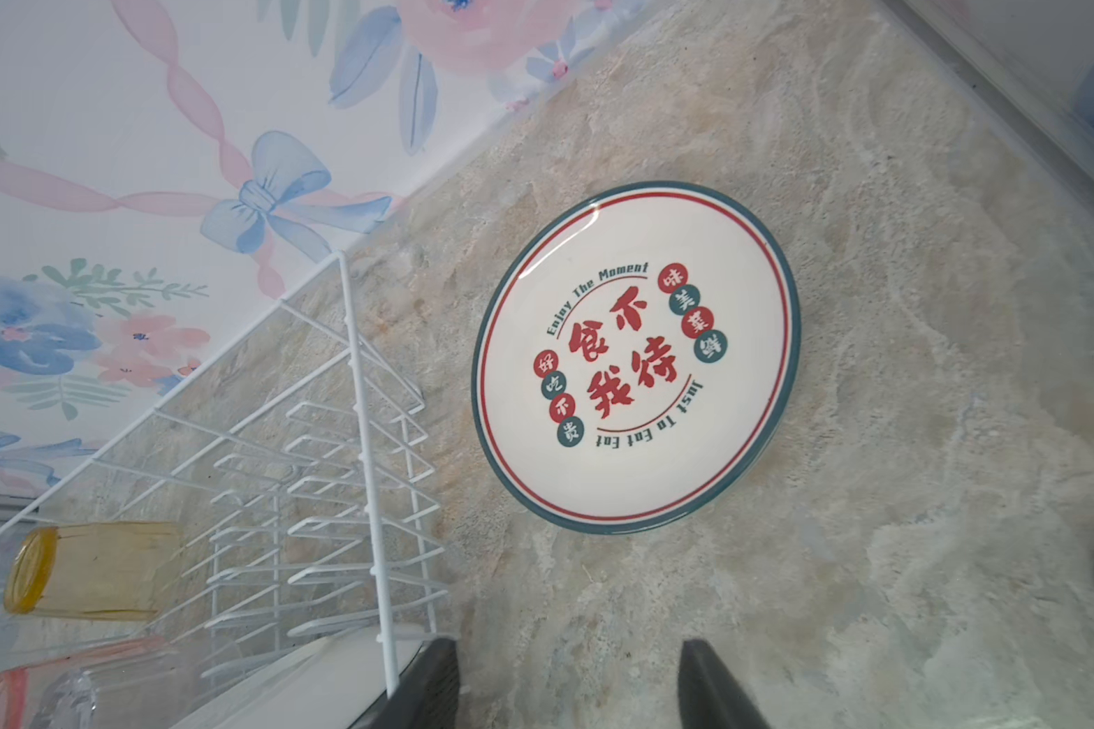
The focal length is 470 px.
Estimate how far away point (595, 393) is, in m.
0.287
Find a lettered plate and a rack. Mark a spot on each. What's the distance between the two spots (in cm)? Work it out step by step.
Lettered plate: at (637, 340), depth ≈ 28.2 cm
Rack: at (293, 486), depth ≈ 39.1 cm
Offset across the image ≈ 28.7 cm
Depth offset = 39.1 - 28.2 = 10.9 cm
Straight-line distance = √(offset across the image² + depth offset²) = √(28.7² + 10.9²) = 30.7 cm
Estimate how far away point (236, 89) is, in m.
0.366
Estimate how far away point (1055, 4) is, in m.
0.241
